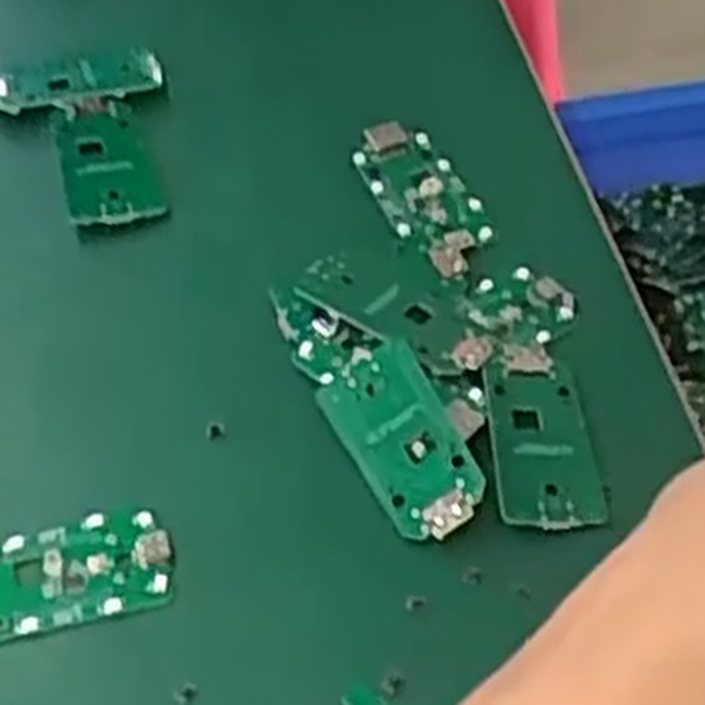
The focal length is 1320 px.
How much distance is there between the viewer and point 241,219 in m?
0.458

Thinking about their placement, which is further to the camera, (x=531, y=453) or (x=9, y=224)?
(x=9, y=224)

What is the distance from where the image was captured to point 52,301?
433mm

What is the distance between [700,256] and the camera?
0.884 metres

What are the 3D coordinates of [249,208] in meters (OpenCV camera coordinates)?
(-0.035, -0.050, 0.462)

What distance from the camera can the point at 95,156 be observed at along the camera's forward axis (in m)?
0.473

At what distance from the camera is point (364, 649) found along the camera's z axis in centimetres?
35.7

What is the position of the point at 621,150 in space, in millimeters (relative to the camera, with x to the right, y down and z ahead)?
(187, -141, 907)

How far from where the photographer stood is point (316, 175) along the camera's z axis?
18.66 inches

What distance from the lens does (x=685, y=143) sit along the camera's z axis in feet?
2.970

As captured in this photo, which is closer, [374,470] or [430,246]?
[374,470]

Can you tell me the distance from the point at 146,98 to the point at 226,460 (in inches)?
6.30

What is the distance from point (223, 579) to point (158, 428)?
5.6cm

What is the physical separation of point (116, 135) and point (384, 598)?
0.204 meters

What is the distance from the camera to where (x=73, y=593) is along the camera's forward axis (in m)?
0.367

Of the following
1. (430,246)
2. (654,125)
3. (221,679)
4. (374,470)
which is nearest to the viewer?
(221,679)

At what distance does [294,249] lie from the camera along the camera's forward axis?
447mm

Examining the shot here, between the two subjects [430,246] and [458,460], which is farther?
[430,246]

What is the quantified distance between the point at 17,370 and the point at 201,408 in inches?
2.36

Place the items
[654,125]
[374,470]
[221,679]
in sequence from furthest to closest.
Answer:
1. [654,125]
2. [374,470]
3. [221,679]

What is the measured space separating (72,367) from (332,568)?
11.0 cm

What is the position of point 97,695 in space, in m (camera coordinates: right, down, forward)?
(-0.066, 0.089, 0.348)

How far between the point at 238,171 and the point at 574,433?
0.157m
